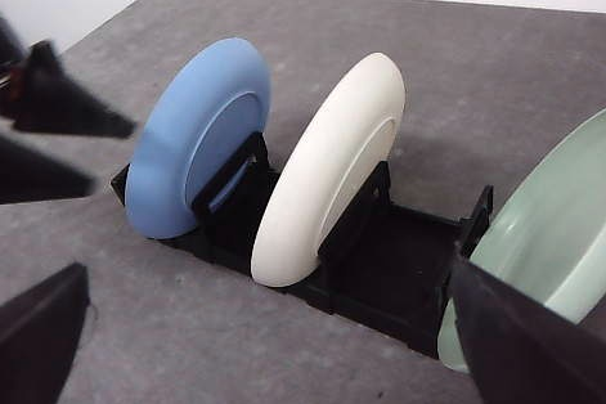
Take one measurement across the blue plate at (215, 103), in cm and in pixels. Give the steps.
Physical size ≈ 18.4 cm
Opposite edges: (133, 225), (255, 50)
Size in pixels = sqrt((255 - 133)^2 + (225 - 50)^2) = 213 px
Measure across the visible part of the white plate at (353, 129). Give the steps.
Physical size ≈ 18.2 cm
Opposite edges: (256, 280), (397, 67)
Size in pixels = sqrt((397 - 256)^2 + (280 - 67)^2) = 255 px
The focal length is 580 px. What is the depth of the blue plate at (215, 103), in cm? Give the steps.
Depth = focal length * physical size / size in pixels = 580 * 18.4 / 213 = 50.1 cm
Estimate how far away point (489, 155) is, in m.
0.562
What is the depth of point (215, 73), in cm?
46.5
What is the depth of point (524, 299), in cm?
10.6
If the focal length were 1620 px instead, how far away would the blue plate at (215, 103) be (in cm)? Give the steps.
Depth = focal length * physical size / size in pixels = 1620 * 18.4 / 213 = 139.9 cm
